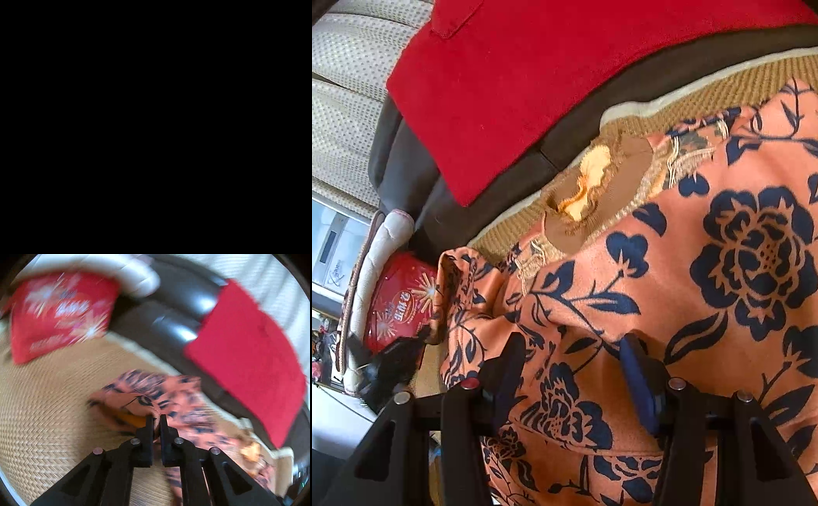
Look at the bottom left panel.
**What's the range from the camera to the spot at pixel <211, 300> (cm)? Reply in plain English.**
The spot at pixel <211, 300> sits 34.4 cm from the camera.

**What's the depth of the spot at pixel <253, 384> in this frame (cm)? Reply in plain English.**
The spot at pixel <253, 384> appears at a camera distance of 36.5 cm.

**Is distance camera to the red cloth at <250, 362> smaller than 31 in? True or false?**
true

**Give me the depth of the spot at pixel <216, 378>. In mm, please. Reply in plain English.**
The spot at pixel <216, 378> sits 403 mm from the camera.

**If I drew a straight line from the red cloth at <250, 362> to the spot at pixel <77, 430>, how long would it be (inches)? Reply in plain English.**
A straight line from the red cloth at <250, 362> to the spot at pixel <77, 430> would be 21.5 in long.

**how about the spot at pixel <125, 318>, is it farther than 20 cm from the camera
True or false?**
true

